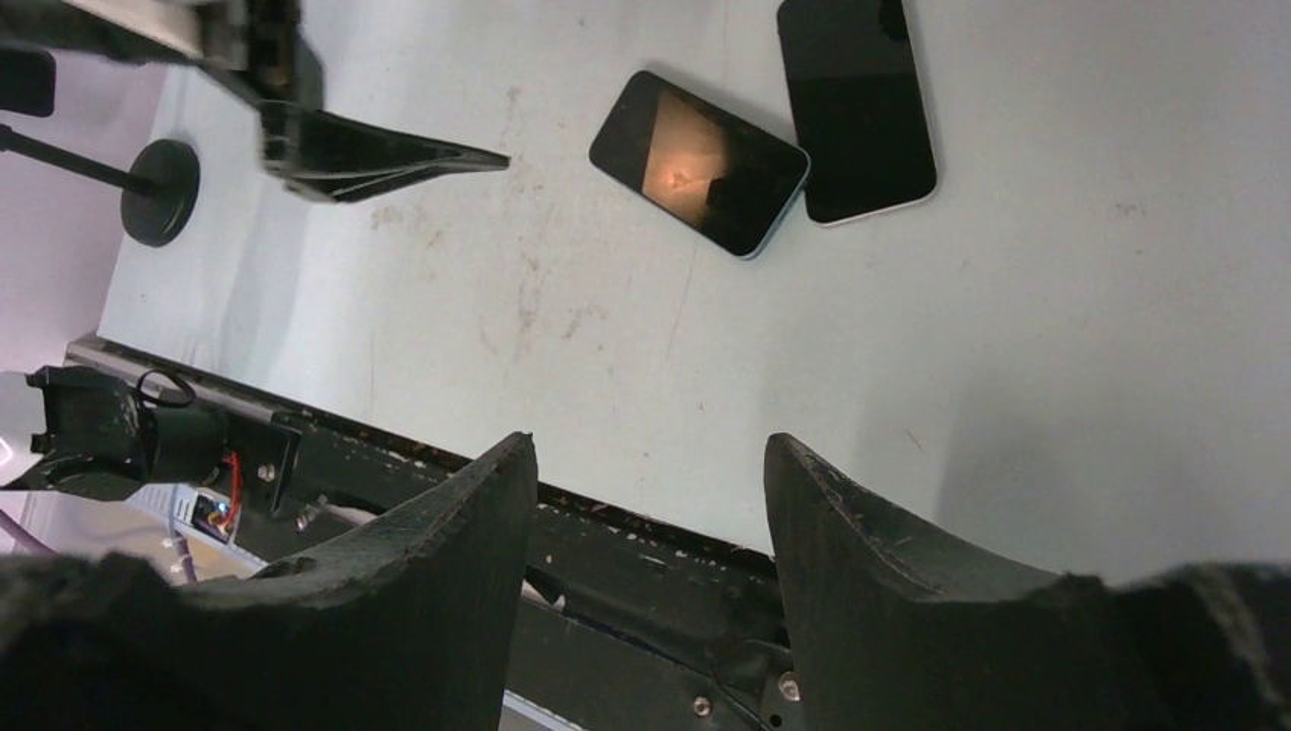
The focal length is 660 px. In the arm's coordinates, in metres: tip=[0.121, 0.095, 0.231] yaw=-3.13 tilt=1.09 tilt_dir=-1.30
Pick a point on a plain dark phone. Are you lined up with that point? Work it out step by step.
Plain dark phone: pixel (845, 37)
Spot straight below the gripper: (841, 454)
Error right in the picture ≈ 0.016 m
Error up in the picture ≈ 0.236 m
Picture right, in the arm's axes = (cos(yaw), sin(yaw)) = (cos(-3.13), sin(-3.13)) = (-1.000, -0.012)
Picture up, in the arm's axes = (-sin(yaw), cos(yaw)) = (0.012, -1.000)
Move = error right · picture right + error up · picture up = 0.016 · (-1.000, -0.012) + 0.236 · (0.012, -1.000) = (-0.013, -0.236) m
Target = tip + move = (0.121, 0.095) + (-0.013, -0.236) = (0.108, -0.141) m
Distance to move = √((-0.013)² + (-0.236)²) = 0.236 m
Lined up (within 0.02 m)? 0.236 ≥ 0.02, so no
